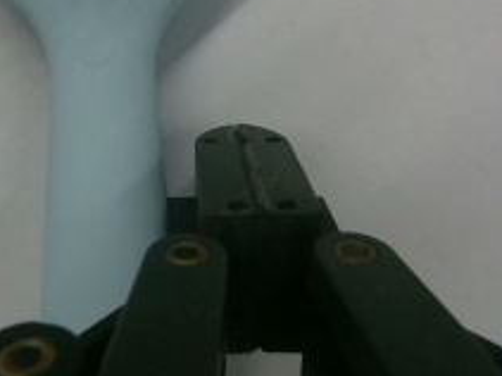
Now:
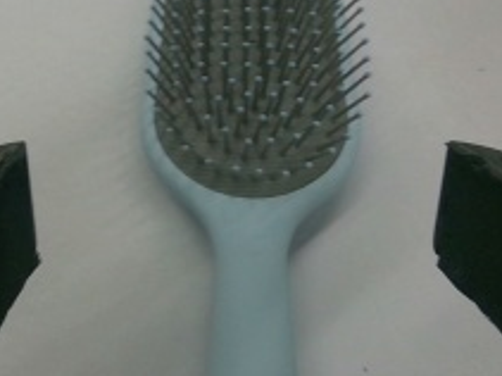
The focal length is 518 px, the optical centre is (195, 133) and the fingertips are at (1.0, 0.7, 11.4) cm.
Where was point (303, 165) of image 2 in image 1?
out of view
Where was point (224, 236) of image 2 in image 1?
[55, 40]
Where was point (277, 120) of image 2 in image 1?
out of view
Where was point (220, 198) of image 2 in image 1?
out of view
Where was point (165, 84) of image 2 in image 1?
out of view
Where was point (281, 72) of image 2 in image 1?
out of view
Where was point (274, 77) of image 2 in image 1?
out of view
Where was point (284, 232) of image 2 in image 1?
[145, 26]
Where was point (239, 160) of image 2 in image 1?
out of view
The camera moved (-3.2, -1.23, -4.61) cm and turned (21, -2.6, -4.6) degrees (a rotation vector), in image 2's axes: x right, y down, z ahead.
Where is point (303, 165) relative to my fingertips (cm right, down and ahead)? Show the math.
Match in image 1: out of view, so can't triangulate
Depth by eye ≈ 15.8 cm
Right of the camera = (x - centre x) * depth / focal length = (303 - 195) * 15.8 / 518 = 3.3 cm
Down from the camera = (y - centre y) * depth / focal length = (165 - 133) * 15.8 / 518 = 1.0 cm
Offset = (right, down, depth) - fingertips = (3.3, 1.0, 15.8) - (1.0, 0.7, 11.4) = (2.3, 0.3, 4.4) cm
Is that point where the fingertips would close? no
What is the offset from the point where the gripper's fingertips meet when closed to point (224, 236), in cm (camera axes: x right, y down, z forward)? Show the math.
Match in image 1: (55, 40)
Lens distortion: small
Corrected for the turn = (55, 40) rotated by (-21, 2.6, 4.6) degrees = (80, 222)
Disparity in x = 80 - 224 = -144 px
Pixels from centre = 80 - 195 = -115 px
Depth = (focal length * move right - pixels from centre * move ahead) / disparity = (518 * (-3.2) - (-115) * (-4.61)) / (-144) = (-1657.6 - 530.15) / (-144) = -2187.75 / (-144) = 15.2 cm
Right of the camera = (x - centre x) * depth / focal length = (224 - 195) * 15.2 / 518 = 0.9 cm
Down from the camera = (y - centre y) * depth / focal length = (236 - 133) * 15.2 / 518 = 3.0 cm
Offset = (right, down, depth) - fingertips = (0.9, 3.0, 15.2) - (1.0, 0.7, 11.4) = (-0.1, 2.3, 3.8) cm
Is that point where the fingertips would close? no
